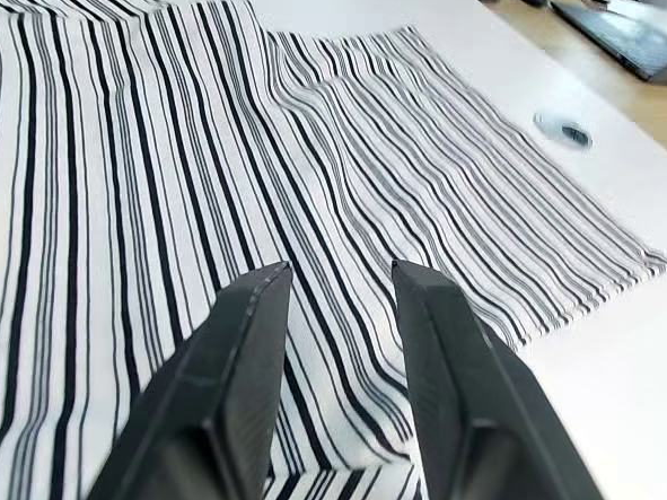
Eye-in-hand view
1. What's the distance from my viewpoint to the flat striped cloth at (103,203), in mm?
175 mm
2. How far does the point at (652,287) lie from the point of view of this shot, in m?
0.234 m
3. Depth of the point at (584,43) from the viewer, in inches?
22.4 in
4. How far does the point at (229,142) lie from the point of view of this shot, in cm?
22.5 cm
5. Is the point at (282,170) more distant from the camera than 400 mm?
Nope
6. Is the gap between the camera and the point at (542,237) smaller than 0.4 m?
Yep
